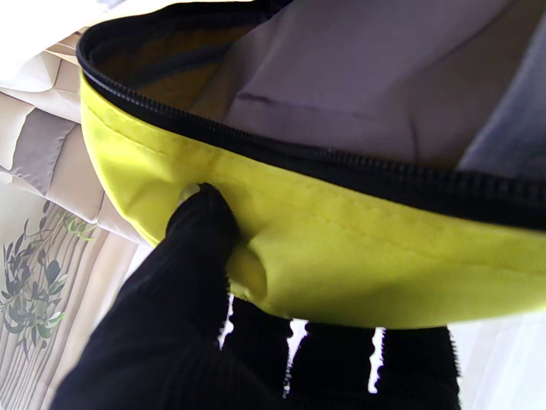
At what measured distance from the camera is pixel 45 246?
65.8 cm

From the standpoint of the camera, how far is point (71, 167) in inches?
27.56

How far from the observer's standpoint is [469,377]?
0.46 m

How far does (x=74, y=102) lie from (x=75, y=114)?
0.092 feet

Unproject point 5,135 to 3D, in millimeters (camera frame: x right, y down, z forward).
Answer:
(-683, -178, 751)

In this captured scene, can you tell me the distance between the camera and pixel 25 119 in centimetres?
75.8

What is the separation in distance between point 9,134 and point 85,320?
52.9cm

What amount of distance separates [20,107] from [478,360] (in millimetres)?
1110

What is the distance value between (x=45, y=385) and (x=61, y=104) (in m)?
0.62

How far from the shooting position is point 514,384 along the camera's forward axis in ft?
1.47

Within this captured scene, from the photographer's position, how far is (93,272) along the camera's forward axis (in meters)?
0.62

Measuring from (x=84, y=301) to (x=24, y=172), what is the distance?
14.82 inches

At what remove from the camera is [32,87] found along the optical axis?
734 millimetres

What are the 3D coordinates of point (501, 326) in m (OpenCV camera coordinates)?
(0.332, 0.177, 0.463)

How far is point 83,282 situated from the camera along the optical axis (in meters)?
0.62

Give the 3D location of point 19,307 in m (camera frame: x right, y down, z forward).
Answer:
(-0.544, 0.220, 0.626)

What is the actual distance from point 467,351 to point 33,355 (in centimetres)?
79.0

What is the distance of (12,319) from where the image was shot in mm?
621
